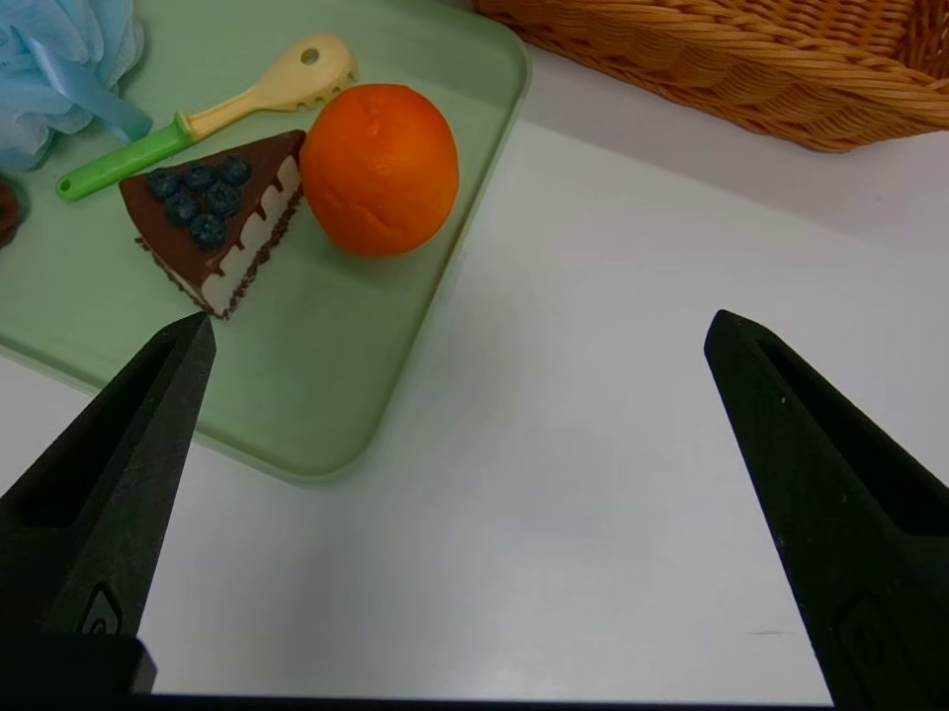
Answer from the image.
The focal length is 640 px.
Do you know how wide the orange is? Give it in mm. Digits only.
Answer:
69
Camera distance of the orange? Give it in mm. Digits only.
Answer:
267
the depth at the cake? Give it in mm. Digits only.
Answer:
289
